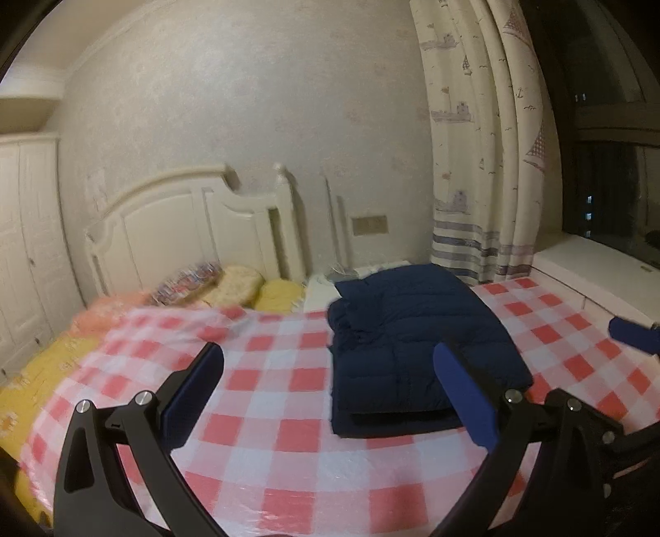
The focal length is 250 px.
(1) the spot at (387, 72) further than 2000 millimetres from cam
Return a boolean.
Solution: false
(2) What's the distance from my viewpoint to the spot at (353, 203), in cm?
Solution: approximately 118.3 centimetres
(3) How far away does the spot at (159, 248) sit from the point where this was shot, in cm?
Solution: approximately 115.9 centimetres
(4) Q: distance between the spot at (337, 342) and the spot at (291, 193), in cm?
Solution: approximately 87.7 centimetres
